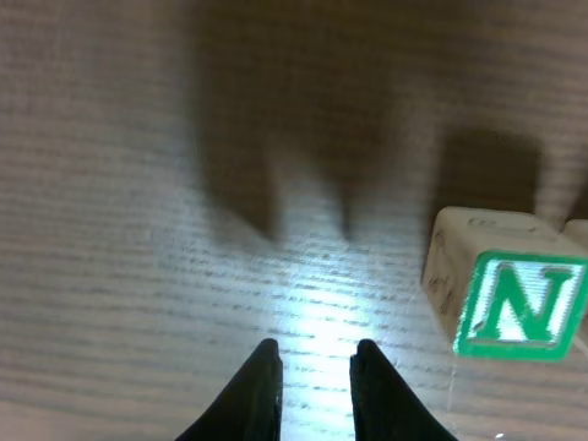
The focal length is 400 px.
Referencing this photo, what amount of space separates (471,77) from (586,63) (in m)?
0.030

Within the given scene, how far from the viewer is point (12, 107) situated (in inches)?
4.33

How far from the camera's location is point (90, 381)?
141 millimetres

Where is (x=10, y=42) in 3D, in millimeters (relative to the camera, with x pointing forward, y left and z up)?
(104, 72, 46)

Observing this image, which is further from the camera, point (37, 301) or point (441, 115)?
point (37, 301)

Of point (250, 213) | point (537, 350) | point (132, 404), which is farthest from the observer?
point (132, 404)

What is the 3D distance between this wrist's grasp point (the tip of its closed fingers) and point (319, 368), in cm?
4.5

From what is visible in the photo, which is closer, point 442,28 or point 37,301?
point 442,28

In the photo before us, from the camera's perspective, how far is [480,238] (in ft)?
0.304

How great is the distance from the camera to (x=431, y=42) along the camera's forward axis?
0.100 metres

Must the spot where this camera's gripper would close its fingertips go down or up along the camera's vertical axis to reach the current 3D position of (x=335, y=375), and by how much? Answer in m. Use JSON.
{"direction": "down", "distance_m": 0.020}

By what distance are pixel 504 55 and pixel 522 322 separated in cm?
6.8

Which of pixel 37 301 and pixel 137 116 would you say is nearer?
pixel 137 116

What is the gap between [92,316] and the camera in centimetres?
13.2

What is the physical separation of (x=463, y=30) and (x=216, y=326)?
4.45 inches

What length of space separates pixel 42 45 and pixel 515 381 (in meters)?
0.178

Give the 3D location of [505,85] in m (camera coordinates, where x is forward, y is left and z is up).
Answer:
(0.103, -0.056, 0.036)

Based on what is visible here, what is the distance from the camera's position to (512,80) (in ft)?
0.336

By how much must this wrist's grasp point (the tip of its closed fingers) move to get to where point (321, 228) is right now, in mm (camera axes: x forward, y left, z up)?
(24, -5, 32)

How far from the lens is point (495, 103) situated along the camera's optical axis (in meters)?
0.105

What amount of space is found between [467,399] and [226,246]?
0.334ft

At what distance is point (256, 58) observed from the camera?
0.339ft

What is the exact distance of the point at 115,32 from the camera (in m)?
0.102

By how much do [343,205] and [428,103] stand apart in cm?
3.6

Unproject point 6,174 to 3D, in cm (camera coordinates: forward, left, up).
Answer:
(11.7, 8.2, 1.3)

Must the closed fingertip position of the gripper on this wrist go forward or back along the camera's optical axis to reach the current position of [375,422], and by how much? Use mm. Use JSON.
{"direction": "back", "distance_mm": 31}

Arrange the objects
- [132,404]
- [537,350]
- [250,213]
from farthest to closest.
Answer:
[132,404]
[250,213]
[537,350]
